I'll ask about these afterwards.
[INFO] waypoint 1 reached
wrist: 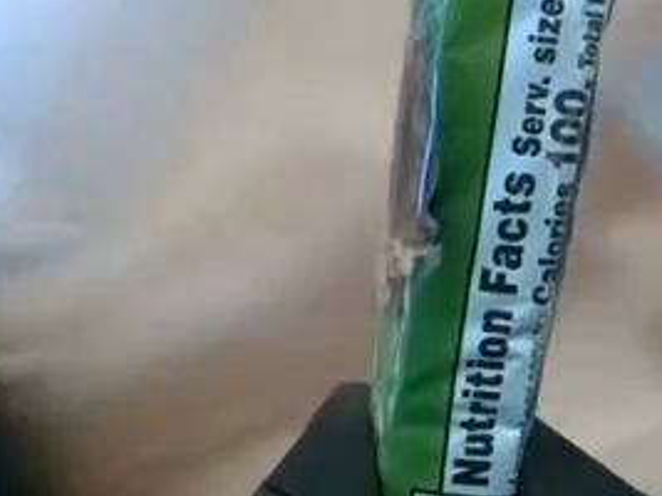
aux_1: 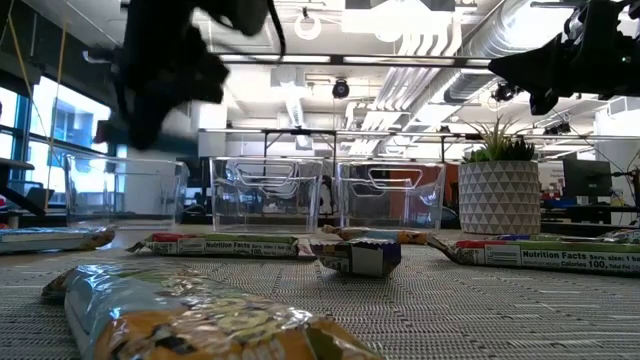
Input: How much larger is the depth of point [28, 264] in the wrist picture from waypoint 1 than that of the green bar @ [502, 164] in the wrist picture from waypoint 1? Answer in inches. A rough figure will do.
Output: 9 inches
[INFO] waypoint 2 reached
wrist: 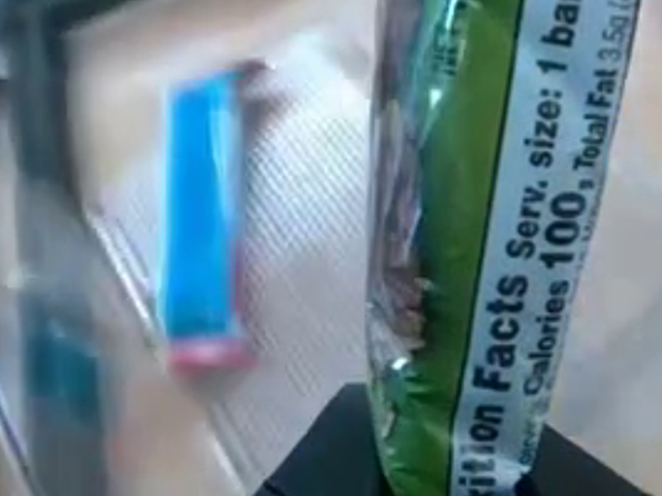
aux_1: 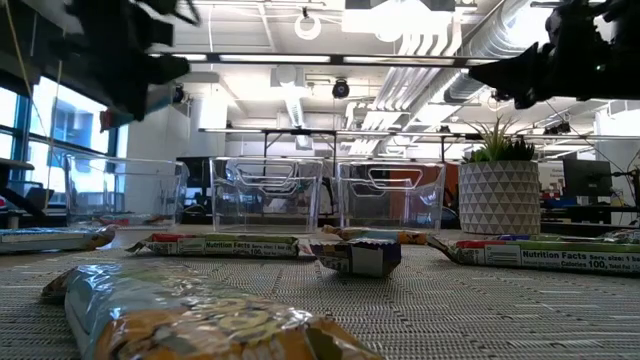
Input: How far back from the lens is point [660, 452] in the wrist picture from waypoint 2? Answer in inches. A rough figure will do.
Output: 9 inches
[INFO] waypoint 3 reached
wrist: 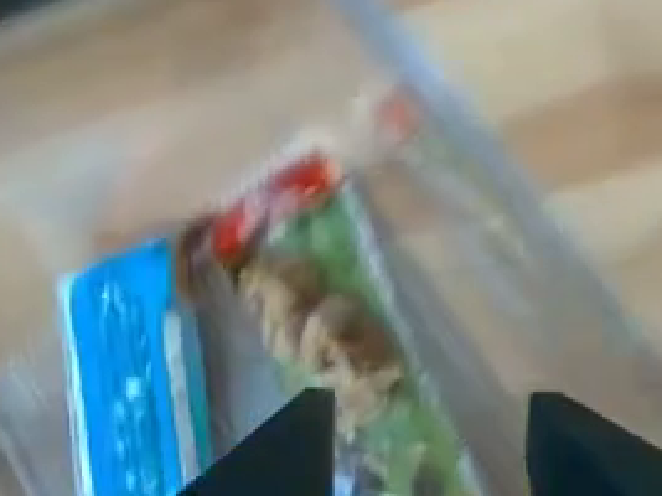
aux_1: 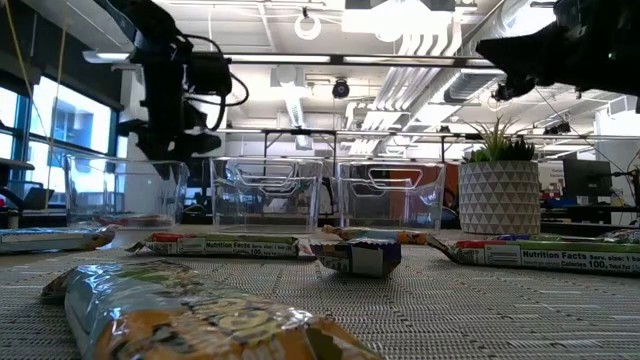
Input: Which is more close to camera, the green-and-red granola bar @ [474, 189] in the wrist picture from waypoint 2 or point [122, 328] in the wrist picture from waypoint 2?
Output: The green-and-red granola bar @ [474, 189] in the wrist picture from waypoint 2
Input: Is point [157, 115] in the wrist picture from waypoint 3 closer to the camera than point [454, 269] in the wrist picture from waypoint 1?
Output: No
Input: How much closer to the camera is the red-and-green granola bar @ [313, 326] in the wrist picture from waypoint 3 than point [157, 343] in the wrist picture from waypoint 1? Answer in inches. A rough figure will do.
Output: 3 inches
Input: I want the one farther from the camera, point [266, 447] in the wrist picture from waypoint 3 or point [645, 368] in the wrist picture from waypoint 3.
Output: Point [645, 368] in the wrist picture from waypoint 3
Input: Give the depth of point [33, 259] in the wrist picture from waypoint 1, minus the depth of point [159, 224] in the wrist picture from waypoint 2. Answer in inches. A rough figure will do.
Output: -2 inches
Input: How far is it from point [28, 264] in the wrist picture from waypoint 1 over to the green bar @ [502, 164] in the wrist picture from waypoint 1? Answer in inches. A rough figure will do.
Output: 10 inches
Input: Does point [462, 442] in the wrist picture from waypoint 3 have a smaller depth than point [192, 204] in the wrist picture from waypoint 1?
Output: Yes
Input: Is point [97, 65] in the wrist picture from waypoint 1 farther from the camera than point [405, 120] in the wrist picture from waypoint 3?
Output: Yes
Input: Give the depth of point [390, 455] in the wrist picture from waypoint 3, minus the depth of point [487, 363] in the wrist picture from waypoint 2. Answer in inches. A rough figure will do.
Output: 5 inches
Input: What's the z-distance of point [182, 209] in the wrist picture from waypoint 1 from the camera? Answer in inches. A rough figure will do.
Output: 10 inches
